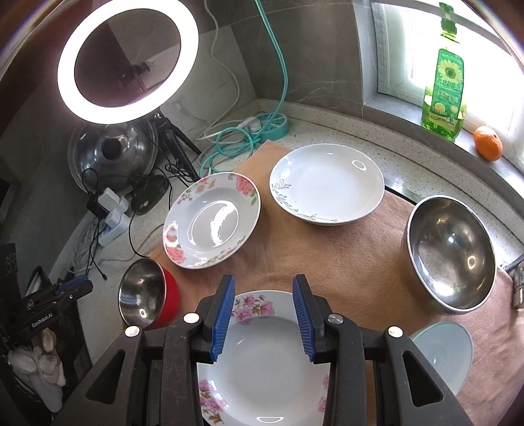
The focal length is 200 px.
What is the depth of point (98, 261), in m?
0.439
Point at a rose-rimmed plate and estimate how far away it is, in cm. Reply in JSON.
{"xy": [213, 216], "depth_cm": 34.0}
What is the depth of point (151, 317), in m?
0.264
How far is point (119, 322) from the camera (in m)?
0.319
